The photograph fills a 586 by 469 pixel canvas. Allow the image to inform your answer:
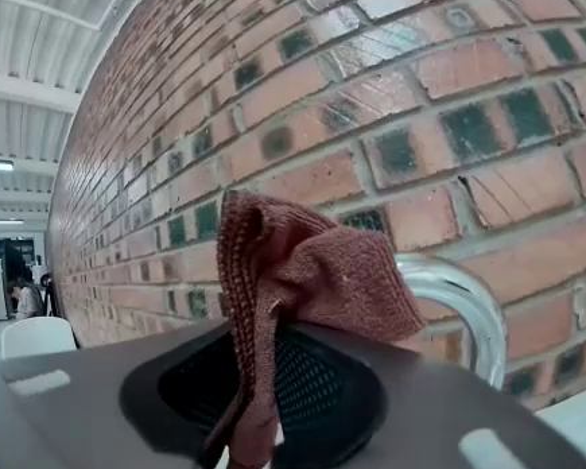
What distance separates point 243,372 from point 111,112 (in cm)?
87.6

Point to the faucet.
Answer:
(469, 306)

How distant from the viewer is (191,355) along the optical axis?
59mm

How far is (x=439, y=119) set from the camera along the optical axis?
0.150 metres

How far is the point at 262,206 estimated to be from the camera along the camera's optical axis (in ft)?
0.276

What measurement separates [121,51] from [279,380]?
117.3cm

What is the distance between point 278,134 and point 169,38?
477 mm

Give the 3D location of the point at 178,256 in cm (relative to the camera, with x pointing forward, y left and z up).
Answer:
(30.4, 18.9, -4.0)

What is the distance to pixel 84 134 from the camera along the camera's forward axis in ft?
2.262

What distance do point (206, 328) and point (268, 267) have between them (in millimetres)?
39

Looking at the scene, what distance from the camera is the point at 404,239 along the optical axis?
0.569 ft

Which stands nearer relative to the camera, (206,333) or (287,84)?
(206,333)

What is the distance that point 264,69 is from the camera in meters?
0.216

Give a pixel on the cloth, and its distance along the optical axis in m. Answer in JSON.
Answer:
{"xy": [298, 282], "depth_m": 0.092}

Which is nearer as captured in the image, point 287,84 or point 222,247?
point 222,247

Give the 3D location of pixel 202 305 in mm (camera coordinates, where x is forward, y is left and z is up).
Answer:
(283, 134, -110)

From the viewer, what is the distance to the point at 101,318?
1.835 ft

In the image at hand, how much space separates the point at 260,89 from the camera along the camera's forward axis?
221mm

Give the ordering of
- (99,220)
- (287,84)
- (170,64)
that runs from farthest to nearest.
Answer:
(99,220) > (170,64) > (287,84)
